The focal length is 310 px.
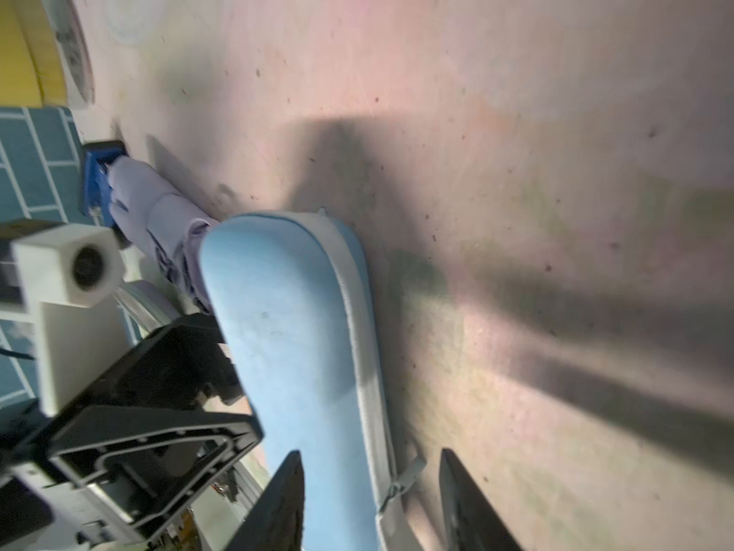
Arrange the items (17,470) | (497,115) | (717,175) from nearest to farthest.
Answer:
(717,175), (497,115), (17,470)

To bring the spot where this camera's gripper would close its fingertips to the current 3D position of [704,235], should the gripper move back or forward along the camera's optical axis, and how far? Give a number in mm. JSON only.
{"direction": "back", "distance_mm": 23}

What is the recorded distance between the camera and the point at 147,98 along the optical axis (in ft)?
0.879

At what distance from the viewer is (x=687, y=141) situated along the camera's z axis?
70 millimetres

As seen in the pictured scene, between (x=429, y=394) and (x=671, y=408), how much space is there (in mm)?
78

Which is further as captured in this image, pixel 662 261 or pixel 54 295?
pixel 54 295

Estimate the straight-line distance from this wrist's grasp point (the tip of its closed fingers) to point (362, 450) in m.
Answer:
0.038

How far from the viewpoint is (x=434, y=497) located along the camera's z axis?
0.499ft

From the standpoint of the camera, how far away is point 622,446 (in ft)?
0.299

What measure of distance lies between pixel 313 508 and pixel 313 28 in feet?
0.660

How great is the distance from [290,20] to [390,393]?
166 mm

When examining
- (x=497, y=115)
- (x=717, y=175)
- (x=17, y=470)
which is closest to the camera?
(x=717, y=175)

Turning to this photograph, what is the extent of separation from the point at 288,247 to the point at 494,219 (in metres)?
0.069

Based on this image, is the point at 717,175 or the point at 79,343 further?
the point at 79,343

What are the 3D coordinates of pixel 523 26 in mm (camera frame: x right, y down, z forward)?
(41, -61, 84)

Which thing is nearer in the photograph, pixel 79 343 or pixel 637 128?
pixel 637 128

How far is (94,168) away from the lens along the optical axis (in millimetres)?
333

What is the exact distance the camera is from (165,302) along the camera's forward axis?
346 millimetres

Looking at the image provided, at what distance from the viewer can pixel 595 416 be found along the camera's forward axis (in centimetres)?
9.4

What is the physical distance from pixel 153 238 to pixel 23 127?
48.2cm

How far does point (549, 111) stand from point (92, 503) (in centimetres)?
22.9

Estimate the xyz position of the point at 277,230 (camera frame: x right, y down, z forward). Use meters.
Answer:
(-0.032, -0.015, 0.112)

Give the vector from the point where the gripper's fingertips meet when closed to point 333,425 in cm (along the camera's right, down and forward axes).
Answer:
(-1.3, 0.3, 3.0)

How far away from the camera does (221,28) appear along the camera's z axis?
173mm

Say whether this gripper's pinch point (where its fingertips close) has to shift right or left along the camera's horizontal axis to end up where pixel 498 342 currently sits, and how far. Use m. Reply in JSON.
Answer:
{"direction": "right", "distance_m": 0.047}

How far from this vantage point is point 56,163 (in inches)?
20.20

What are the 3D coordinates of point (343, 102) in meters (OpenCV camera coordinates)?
(-0.010, -0.066, 0.129)
